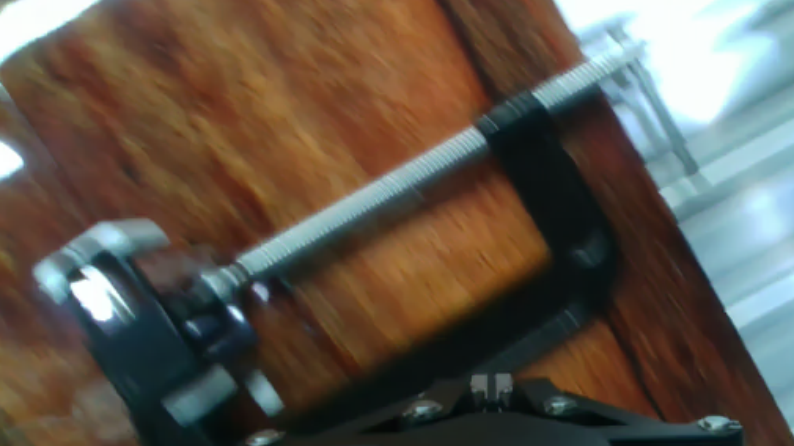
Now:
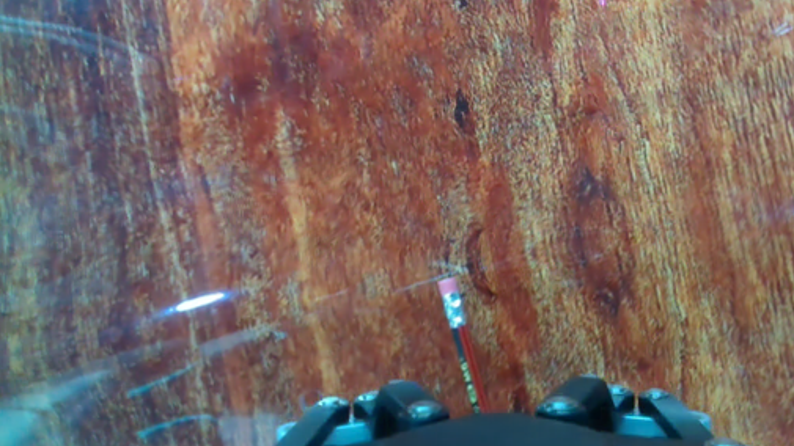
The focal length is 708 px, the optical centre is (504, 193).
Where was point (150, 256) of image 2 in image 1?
out of view
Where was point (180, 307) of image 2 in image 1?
out of view
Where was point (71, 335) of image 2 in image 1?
out of view
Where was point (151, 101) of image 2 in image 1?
out of view
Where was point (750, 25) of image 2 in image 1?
out of view
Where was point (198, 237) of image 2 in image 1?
out of view
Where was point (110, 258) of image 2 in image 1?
out of view
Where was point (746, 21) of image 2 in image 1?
out of view
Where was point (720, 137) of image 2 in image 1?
out of view
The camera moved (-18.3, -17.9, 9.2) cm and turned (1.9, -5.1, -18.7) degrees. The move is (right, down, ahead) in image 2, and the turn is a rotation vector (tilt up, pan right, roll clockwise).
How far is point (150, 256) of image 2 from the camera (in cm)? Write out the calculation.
Same point in image 1: out of view, so can't triangulate
Depth by eye ≈ 35.8 cm
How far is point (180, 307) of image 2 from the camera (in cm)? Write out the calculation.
Same point in image 1: out of view, so can't triangulate
Depth by eye ≈ 35.7 cm
